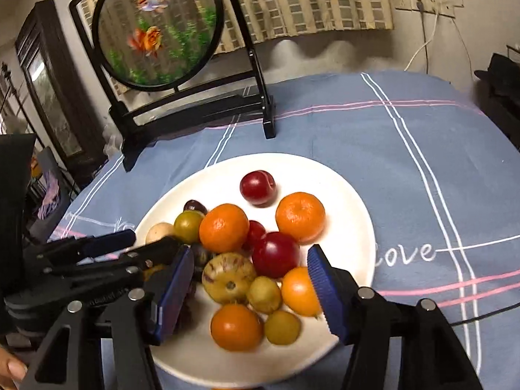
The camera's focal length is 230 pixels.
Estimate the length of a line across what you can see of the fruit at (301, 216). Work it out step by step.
Physical size ≈ 4.6 cm
Endpoints: (279, 203), (323, 229)
Size in pixels = sqrt((323 - 279)^2 + (229 - 203)^2) = 51 px
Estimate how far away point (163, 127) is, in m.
0.477
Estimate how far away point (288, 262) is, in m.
0.168
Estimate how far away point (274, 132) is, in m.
0.385
